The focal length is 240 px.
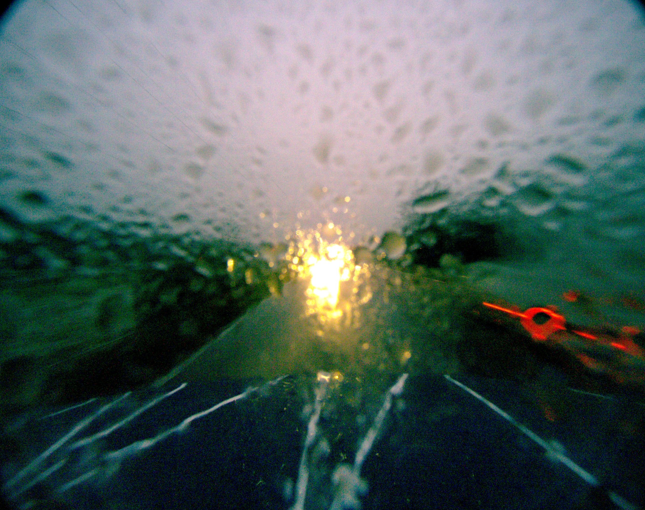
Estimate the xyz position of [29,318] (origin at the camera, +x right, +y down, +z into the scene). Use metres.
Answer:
(-24.11, 5.27, 20.06)

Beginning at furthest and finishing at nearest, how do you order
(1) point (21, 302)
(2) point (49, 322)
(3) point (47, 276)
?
(3) point (47, 276), (1) point (21, 302), (2) point (49, 322)

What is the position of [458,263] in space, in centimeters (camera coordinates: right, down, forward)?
(1131, 75, 1925)

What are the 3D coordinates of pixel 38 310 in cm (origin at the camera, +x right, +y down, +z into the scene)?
(-2665, 524, 2285)

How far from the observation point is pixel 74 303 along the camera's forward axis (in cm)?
2566

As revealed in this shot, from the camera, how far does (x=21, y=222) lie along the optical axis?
7695 cm

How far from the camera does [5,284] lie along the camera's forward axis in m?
42.0

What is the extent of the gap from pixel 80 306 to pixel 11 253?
3702 inches

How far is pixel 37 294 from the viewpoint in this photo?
31.8 meters

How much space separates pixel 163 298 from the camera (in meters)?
9.47

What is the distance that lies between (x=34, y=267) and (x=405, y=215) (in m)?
118

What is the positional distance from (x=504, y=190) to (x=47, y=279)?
259ft

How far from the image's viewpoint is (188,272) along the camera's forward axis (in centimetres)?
1052

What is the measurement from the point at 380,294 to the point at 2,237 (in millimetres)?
129948

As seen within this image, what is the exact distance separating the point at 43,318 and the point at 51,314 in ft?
4.05

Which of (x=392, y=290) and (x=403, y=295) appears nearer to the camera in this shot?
(x=403, y=295)

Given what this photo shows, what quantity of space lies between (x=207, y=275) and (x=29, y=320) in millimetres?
20116

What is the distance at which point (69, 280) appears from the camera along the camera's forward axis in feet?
152

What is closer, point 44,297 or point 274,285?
point 274,285

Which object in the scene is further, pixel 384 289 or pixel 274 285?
pixel 274 285

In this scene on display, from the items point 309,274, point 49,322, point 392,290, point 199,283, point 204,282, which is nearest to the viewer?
point 309,274

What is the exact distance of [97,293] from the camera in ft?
106

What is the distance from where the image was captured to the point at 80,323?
18401 millimetres
